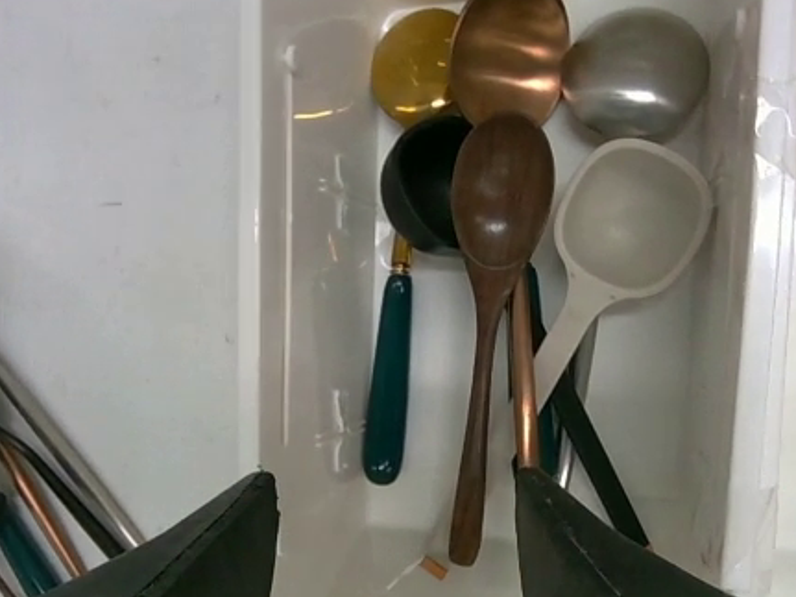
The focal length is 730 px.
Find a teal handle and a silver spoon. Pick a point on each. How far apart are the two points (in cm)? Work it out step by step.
Teal handle: pixel (390, 387), depth ≈ 28.5 cm
Silver spoon: pixel (636, 73), depth ≈ 24.8 cm
Gap across the image ≈ 13.7 cm
Depth gap = 28.5 − 24.8 = 3.7 cm
Distance = √(gap across the image² + depth gap²) = √(13.7² + 3.7²) = 14.2 cm
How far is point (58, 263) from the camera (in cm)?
33.2
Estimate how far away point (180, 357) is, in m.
0.321
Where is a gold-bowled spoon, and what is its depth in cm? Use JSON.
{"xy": [414, 63], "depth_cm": 27.1}
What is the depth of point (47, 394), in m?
0.338
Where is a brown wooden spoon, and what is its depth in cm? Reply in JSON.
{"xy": [495, 202], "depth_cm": 23.1}
